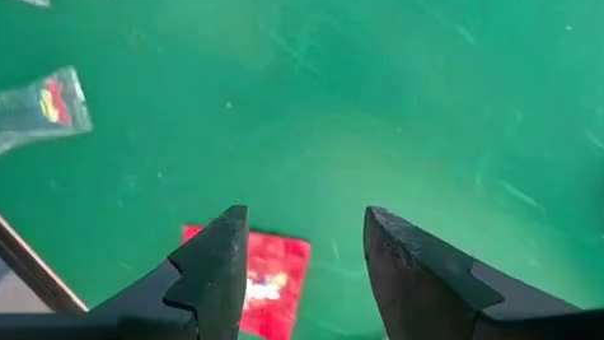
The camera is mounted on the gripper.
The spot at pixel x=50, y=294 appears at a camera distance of 28.3 centimetres.
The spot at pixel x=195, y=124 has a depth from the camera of 24.8 centimetres.
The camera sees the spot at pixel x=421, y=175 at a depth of 25.2 centimetres.
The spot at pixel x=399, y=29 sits 23.0 centimetres from the camera.
